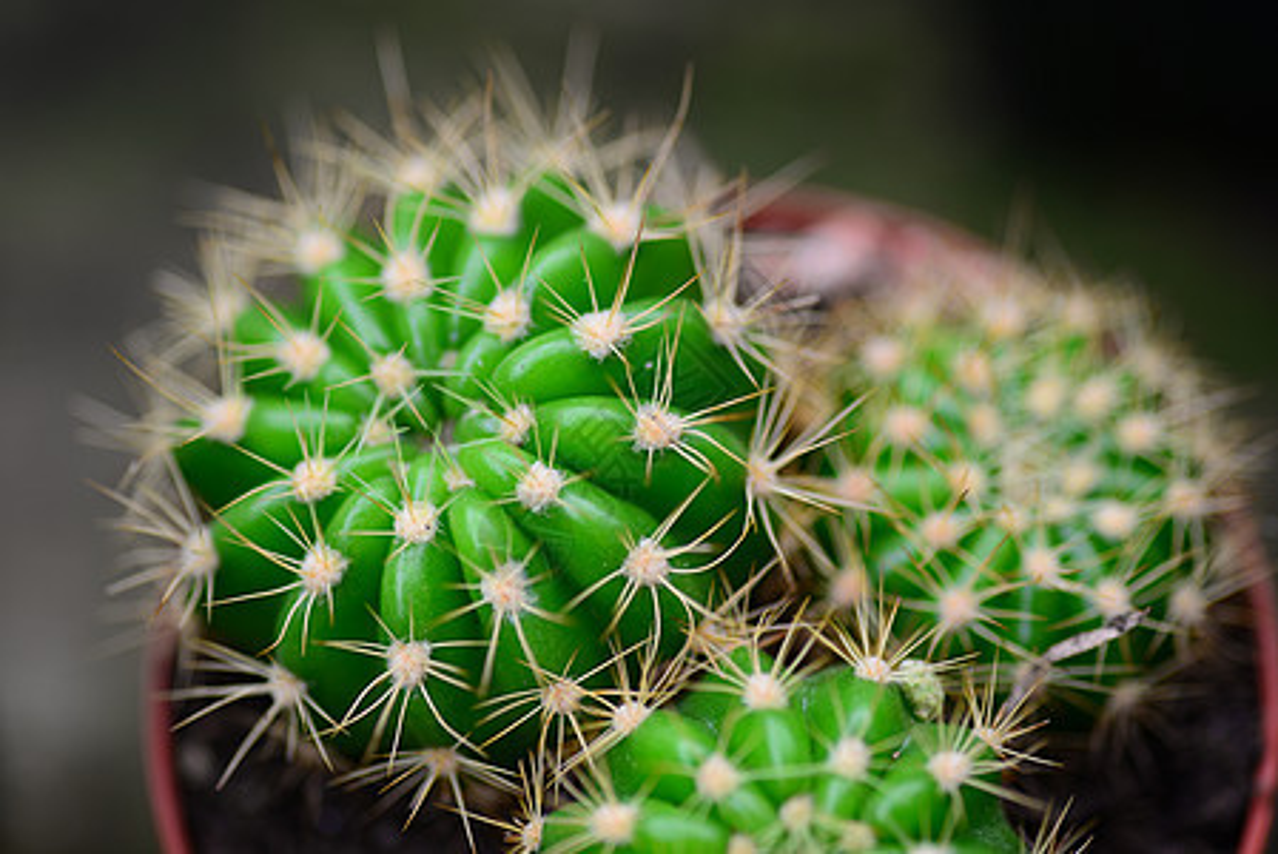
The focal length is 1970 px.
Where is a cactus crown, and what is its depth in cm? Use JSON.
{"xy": [459, 434], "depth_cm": 16.5}
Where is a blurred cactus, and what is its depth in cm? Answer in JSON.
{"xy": [1031, 482], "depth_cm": 18.2}
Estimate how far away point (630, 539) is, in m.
0.159
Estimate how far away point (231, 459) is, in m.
0.171
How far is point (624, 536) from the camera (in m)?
0.159
